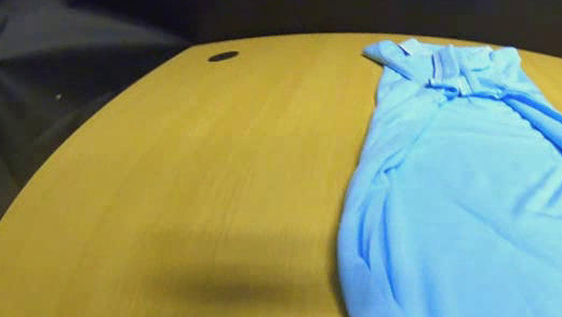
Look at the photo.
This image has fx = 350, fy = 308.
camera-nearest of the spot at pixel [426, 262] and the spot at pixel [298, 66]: The spot at pixel [426, 262]
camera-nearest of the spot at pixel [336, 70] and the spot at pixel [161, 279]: The spot at pixel [161, 279]
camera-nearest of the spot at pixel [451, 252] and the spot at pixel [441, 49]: The spot at pixel [451, 252]
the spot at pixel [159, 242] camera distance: 8.8 in
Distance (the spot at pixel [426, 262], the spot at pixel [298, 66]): 14.8 in
